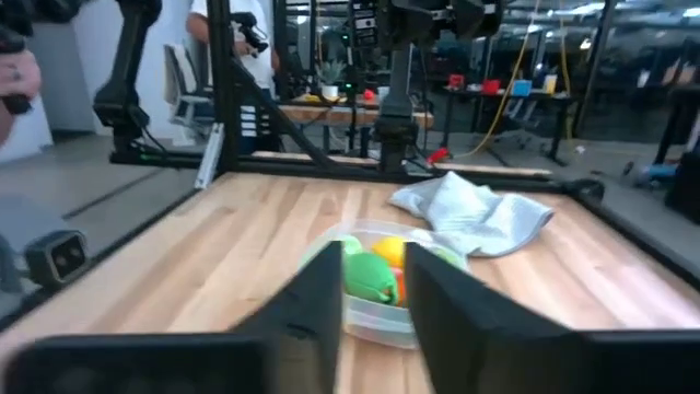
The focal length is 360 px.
the yellow lemon at <387, 247> sideways distance from gripper = 3cm right
tool tip to the yellow lemon at <387, 247> along axis = 28cm
